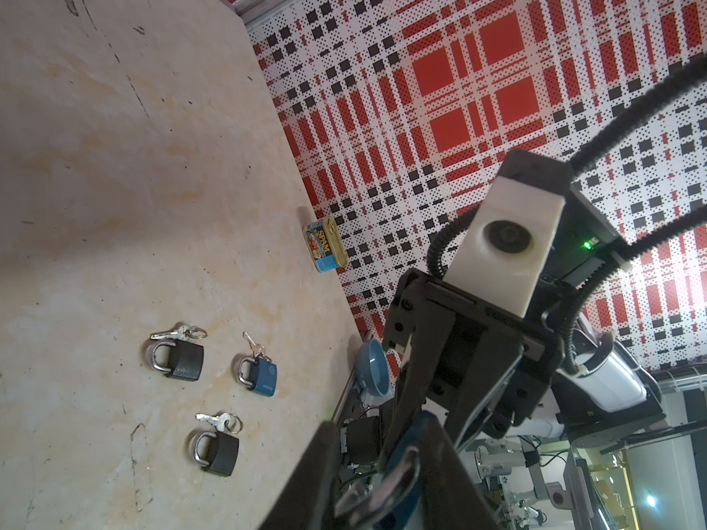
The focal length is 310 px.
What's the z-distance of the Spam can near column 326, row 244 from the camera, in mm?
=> Roughly 619 mm.
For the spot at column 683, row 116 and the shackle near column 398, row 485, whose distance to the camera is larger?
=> The spot at column 683, row 116 is further.
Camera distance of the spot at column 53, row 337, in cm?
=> The depth is 23.4 cm.
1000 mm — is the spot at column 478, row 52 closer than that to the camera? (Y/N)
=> Y
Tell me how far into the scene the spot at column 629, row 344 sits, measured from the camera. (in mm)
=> About 668 mm.
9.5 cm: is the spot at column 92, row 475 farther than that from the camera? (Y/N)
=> Y
